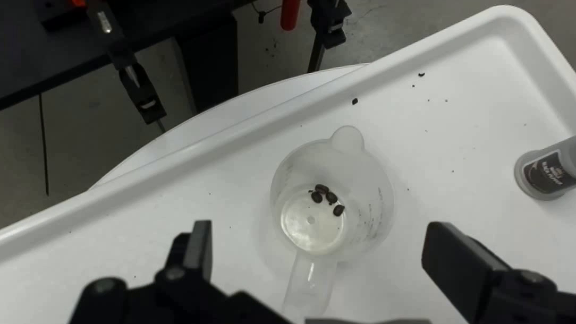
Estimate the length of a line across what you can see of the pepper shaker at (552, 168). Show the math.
True size: about 4.3 cm
Edges: (545, 147), (562, 195)
Apparent size = sqrt((562 - 545)^2 + (195 - 147)^2) = 51 px
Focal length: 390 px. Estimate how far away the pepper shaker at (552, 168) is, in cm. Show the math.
Depth = focal length * true size / apparent size = 390 * 4.3 / 51 = 32.9 cm
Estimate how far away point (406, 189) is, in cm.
35.5
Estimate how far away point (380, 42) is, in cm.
125.8
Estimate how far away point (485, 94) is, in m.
0.370
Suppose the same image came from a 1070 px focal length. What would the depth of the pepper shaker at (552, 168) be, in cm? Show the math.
Depth = focal length * true size / apparent size = 1070 * 4.3 / 51 = 90.2 cm
